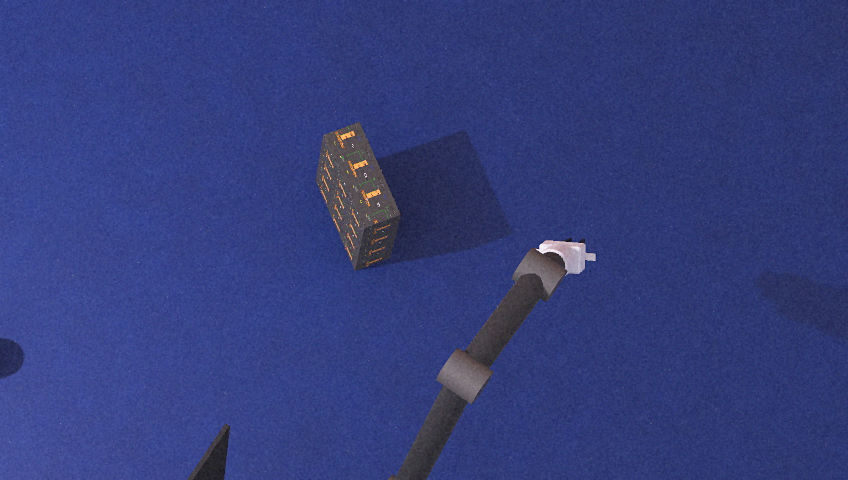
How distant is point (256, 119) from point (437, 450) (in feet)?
2.598

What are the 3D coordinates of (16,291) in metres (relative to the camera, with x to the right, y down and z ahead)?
(-0.642, 0.081, 4.755)

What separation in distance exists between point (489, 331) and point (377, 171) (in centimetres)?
50.3

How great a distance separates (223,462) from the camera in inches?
173.90

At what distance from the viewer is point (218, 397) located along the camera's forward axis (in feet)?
15.508

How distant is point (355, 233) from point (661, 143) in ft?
1.864

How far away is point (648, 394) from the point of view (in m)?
4.794

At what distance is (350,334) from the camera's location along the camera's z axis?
4782mm

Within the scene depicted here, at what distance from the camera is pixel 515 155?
4.910 meters

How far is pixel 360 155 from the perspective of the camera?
183.71 inches

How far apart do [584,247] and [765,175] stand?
57.5 centimetres

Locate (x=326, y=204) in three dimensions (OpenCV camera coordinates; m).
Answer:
(-0.157, -0.057, 4.846)

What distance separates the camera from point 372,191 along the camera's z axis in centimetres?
464.8

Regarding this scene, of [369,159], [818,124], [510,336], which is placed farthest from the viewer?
[818,124]

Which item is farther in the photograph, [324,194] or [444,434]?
[324,194]

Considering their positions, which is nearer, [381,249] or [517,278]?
[517,278]

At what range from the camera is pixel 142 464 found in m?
4.680
